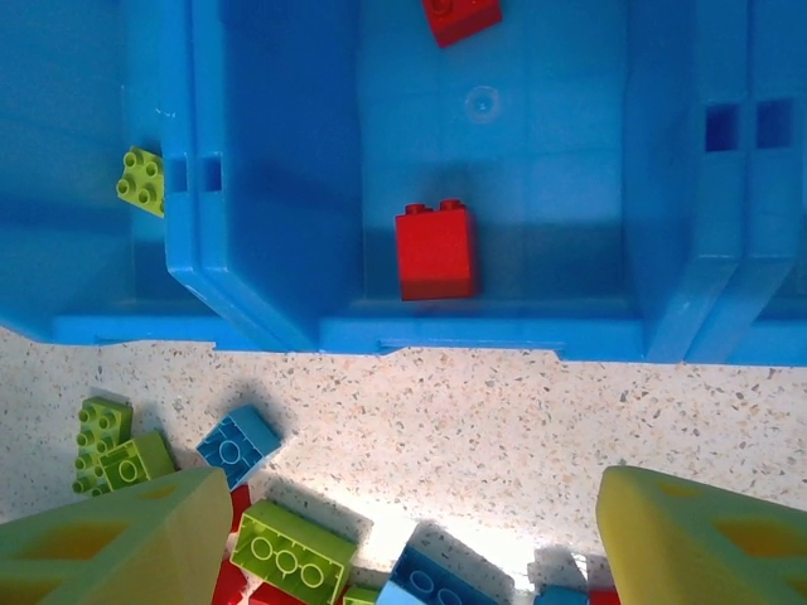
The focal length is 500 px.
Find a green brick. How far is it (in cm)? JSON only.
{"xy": [295, 555], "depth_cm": 26.3}
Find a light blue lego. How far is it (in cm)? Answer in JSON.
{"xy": [242, 440], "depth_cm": 27.0}
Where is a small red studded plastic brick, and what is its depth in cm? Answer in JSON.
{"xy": [455, 19], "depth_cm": 22.0}
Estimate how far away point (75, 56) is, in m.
0.265
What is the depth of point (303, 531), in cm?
26.9
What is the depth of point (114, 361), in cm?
31.6
